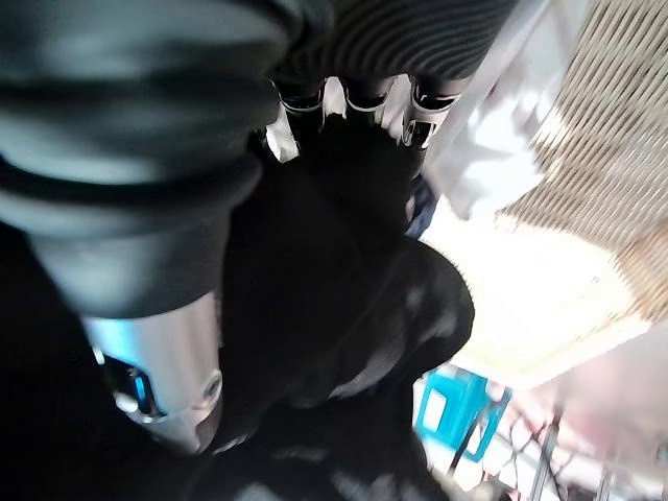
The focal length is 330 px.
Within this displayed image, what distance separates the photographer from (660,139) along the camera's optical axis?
10.21 inches

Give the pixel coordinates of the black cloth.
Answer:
[335,292]

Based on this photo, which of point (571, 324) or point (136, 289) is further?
point (571, 324)

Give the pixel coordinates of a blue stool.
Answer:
(455, 408)

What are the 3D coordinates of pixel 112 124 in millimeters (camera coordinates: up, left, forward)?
(19, 28, 45)

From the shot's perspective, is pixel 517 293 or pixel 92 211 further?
pixel 517 293

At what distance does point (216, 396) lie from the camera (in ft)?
0.271

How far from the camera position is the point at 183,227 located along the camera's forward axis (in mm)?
56

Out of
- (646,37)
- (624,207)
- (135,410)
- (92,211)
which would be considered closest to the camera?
(92,211)

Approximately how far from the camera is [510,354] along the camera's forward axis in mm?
497

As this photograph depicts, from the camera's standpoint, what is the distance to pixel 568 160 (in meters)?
0.296

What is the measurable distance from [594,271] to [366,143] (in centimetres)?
37.3

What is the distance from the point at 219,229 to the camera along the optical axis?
0.206 feet

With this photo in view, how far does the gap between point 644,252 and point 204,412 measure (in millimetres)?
442

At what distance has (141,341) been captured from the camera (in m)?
0.066

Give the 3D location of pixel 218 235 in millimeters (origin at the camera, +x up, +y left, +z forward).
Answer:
(6, 19, 63)

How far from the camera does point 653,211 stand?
0.306 m

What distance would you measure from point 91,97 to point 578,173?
0.381 meters

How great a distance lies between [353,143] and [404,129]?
0.025 metres
